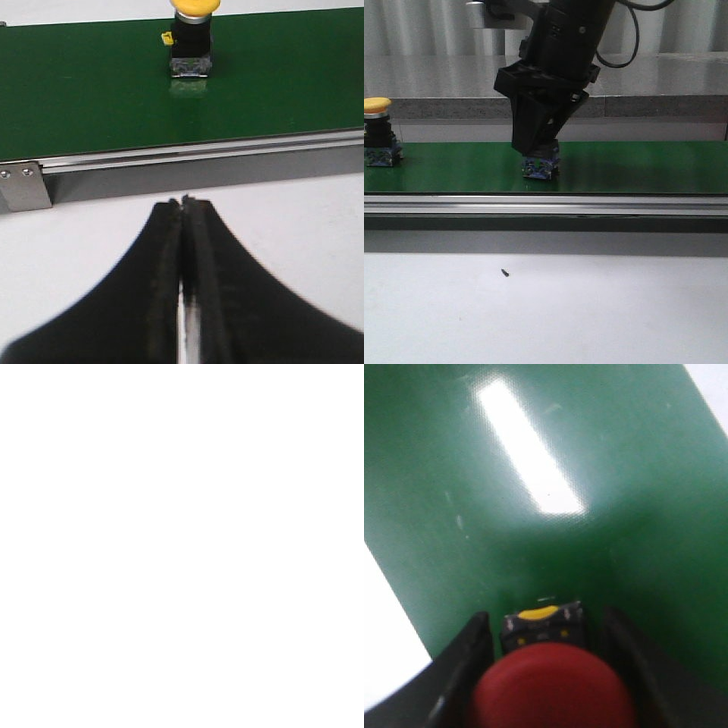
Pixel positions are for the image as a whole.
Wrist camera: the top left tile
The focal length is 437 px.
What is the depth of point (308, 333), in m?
0.061
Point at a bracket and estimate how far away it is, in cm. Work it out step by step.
Position in the image: (22, 184)
Opposite edges: (1, 192), (43, 178)
Size in the image = √((43 − 1)² + (192 − 178)²) = 44 px
Real size ≈ 3.5 cm
Distance = focal length × real size ÷ size in the image = 437 × 3.5 ÷ 44 = 34.8 cm
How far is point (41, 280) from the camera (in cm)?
33.6
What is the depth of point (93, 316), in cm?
6.6
